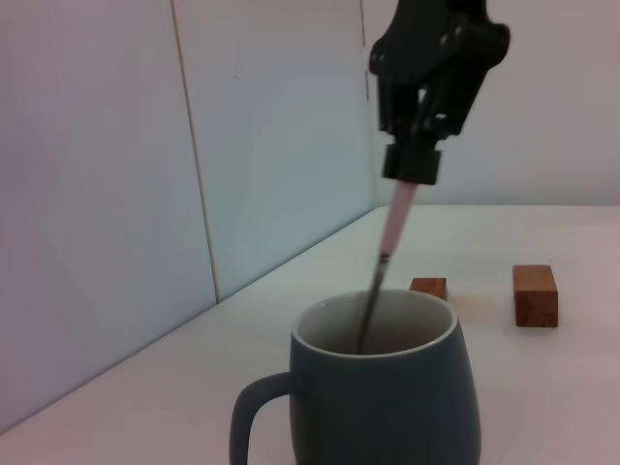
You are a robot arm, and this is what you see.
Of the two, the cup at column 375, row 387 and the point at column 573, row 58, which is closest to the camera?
The cup at column 375, row 387
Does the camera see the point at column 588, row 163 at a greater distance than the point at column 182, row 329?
Yes
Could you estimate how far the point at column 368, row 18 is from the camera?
About 81.3 cm
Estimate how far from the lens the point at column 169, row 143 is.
About 50.5 cm
